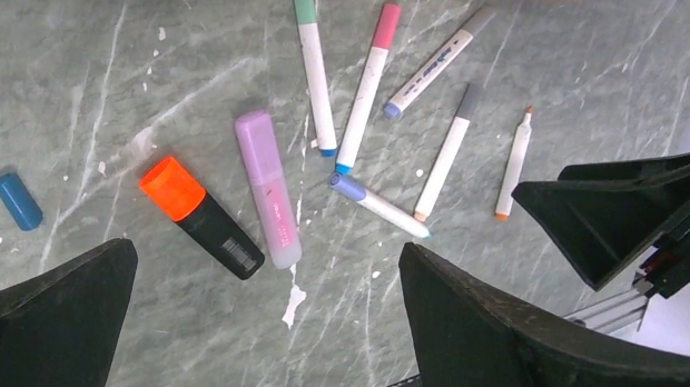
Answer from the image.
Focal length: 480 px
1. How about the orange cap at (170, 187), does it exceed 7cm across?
no
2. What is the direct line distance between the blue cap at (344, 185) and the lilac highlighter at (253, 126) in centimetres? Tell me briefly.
Roughly 9.5cm in a straight line.
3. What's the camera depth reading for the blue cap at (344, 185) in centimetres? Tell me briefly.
Roughly 35.5cm.
